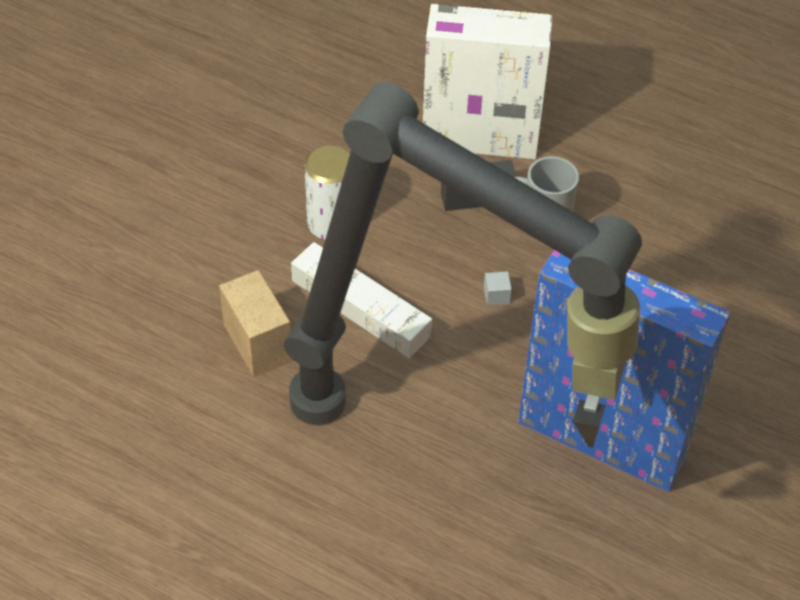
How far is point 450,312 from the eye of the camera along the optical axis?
200.1 centimetres

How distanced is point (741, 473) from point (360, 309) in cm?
50.9

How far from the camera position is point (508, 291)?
1.991 metres

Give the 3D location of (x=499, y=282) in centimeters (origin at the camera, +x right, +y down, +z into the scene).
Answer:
(12.8, -2.3, 199.5)

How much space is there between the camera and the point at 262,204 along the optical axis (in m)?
2.108

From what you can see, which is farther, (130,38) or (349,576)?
(130,38)

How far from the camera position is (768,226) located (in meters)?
2.100

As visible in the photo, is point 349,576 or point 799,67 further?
point 799,67

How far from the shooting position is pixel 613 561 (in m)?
1.786

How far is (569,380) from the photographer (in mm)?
1780

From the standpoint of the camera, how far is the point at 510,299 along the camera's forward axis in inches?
79.38

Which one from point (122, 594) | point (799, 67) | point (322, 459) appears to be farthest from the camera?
point (799, 67)

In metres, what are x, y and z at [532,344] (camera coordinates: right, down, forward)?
(0.151, 0.051, 1.766)

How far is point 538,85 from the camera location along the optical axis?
6.742 feet

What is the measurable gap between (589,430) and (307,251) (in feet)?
1.875

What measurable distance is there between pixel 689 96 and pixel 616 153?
0.534 ft

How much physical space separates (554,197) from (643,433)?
0.377 metres
